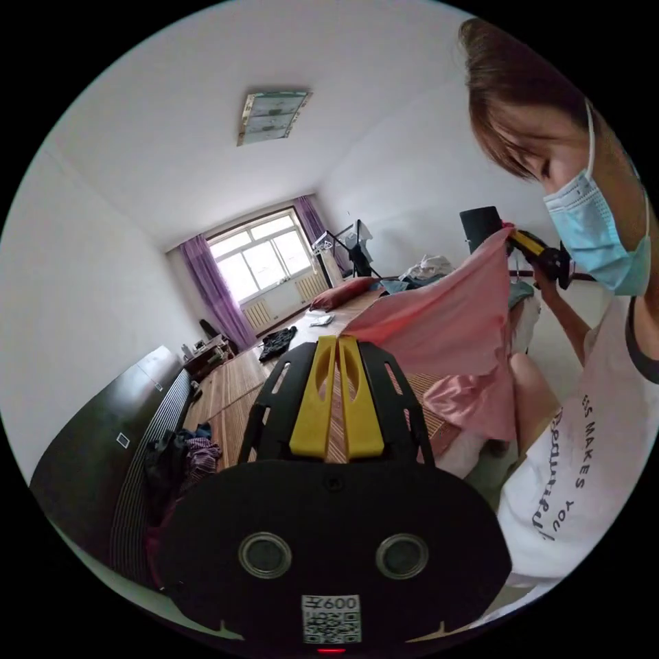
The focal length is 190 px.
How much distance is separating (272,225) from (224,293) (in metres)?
2.59

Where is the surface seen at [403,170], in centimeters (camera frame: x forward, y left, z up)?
(296.7, -145.2, 342.3)

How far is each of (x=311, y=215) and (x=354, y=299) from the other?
4715 millimetres

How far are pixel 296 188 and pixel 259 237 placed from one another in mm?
1815

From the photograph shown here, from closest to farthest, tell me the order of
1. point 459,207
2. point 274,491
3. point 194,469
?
point 274,491, point 194,469, point 459,207

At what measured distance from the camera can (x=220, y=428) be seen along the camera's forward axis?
4.041 ft

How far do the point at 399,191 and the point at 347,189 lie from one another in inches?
64.92

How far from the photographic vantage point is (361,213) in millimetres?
4576

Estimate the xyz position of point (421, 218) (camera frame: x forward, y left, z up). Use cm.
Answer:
(343.7, -188.0, 251.7)

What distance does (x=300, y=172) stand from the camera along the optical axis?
3.67 meters

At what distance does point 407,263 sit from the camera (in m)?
4.38

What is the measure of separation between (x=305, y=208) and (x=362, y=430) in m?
6.86

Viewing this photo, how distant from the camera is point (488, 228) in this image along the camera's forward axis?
6.626 feet

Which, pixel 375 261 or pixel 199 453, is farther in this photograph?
pixel 375 261

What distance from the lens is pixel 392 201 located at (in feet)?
12.10

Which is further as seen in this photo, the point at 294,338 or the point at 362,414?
the point at 294,338

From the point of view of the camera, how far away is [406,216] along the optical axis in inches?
145.81

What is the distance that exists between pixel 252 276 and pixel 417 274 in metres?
5.01

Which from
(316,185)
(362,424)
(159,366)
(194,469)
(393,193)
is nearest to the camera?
(362,424)

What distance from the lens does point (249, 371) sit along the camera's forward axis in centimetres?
194.1

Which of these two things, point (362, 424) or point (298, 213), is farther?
point (298, 213)

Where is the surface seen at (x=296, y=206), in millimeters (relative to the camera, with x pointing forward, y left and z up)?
(5311, 1164, 4128)

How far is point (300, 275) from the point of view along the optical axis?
5860mm
